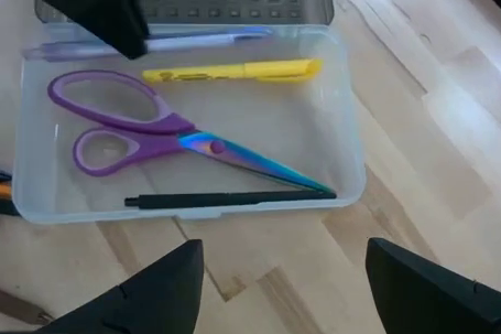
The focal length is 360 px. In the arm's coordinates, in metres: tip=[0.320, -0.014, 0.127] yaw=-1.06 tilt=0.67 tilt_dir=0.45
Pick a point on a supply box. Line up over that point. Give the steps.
Supply box: pixel (351, 165)
Going straight down, the gripper lands at: (266, 288)
Offset right in the image: about 0.058 m
Offset up in the image: about 0.082 m
Image right, in the arm's axes = (cos(yaw), sin(yaw)) = (cos(-1.06), sin(-1.06)) = (0.489, -0.872)
Image up, in the arm's axes = (-sin(yaw), cos(yaw)) = (0.872, 0.489)
Move = offset right * image right + offset up * image up = 0.058 * (0.489, -0.872) + 0.082 * (0.872, 0.489) = (0.100, -0.010) m
Goal = tip + move = (0.320, -0.014) + (0.100, -0.010) = (0.420, -0.024) m
Length of the move = sqrt(0.100^2 + (-0.010)^2) = 0.100 m
Lined up already (within 0.02 m)? 0.100 >= 0.02, so no
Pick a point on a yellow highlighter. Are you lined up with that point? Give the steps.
Yellow highlighter: pixel (230, 72)
Going straight down, the gripper lands at: (266, 288)
Offset right in the image: about -0.028 m
Offset up in the image: about 0.154 m
Image right, in the arm's axes = (cos(yaw), sin(yaw)) = (cos(-1.06), sin(-1.06)) = (0.489, -0.872)
Image up, in the arm's axes = (-sin(yaw), cos(yaw)) = (0.872, 0.489)
Move = offset right * image right + offset up * image up = -0.028 * (0.489, -0.872) + 0.154 * (0.872, 0.489) = (0.121, 0.100) m
Goal = tip + move = (0.320, -0.014) + (0.121, 0.100) = (0.441, 0.086) m
Length of the move = sqrt(0.121^2 + 0.100^2) = 0.157 m
Lined up (within 0.02 m)? 0.157 >= 0.02, so no
